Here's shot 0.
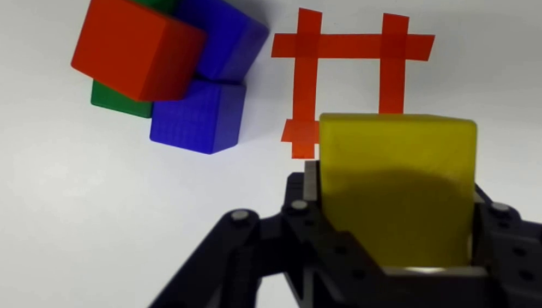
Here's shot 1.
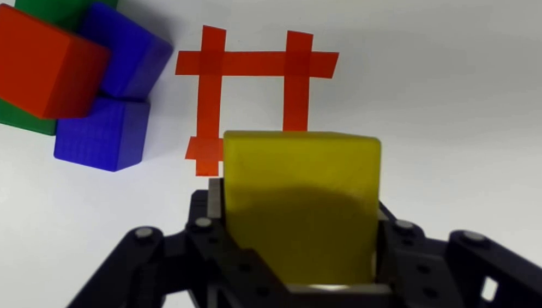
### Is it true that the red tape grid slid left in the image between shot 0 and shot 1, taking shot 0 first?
Yes

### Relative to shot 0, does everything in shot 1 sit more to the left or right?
Left

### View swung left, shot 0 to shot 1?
No

